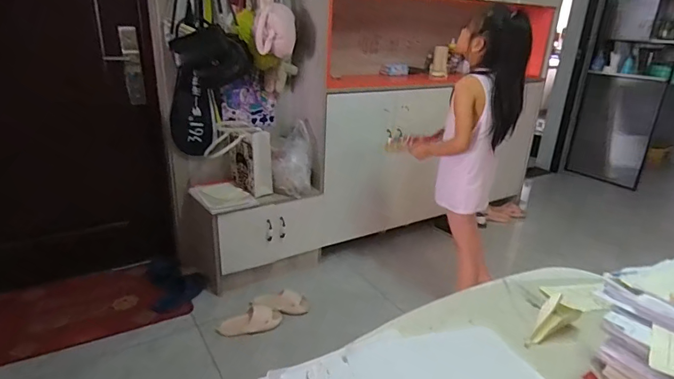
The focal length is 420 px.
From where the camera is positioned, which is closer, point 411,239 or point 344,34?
point 344,34

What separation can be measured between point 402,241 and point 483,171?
0.970m

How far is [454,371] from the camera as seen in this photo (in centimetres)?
49.5

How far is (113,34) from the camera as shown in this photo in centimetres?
176.9

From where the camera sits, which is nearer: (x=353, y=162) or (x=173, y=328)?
(x=173, y=328)

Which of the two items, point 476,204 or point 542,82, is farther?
point 542,82

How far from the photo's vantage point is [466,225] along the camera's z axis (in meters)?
1.756

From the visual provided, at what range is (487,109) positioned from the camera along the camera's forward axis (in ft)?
4.867

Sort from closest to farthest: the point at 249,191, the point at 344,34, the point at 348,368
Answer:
the point at 348,368
the point at 249,191
the point at 344,34

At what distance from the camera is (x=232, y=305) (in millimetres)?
1963

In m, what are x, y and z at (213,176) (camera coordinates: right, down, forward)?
(-0.588, -0.062, 2.008)

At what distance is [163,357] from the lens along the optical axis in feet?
5.489

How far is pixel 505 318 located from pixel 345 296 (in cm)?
143.1

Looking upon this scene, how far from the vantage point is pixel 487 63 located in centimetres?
151.6

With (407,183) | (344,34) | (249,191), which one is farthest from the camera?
(407,183)

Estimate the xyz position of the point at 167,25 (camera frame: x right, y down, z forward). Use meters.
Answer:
(-0.691, -0.670, 1.723)

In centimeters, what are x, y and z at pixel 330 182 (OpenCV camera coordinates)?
(-3.3, -3.6, 211.3)

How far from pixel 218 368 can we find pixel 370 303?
0.746 m

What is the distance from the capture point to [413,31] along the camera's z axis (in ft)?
8.266

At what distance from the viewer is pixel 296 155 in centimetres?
198.9

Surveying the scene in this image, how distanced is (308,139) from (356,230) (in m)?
0.645

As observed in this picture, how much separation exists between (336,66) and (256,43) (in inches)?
19.57

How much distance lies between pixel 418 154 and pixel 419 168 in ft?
2.422
